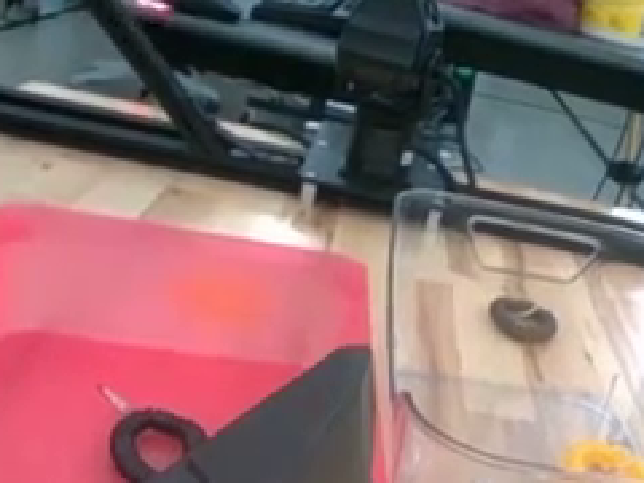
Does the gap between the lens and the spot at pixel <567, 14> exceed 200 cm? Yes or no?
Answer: No.
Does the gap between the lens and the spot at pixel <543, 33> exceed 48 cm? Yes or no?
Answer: Yes.
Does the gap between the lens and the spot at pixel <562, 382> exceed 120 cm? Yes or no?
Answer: No.
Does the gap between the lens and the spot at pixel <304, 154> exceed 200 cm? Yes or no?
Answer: No.
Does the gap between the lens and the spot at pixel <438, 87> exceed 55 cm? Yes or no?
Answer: Yes.
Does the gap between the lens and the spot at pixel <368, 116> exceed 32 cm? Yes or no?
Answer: Yes.
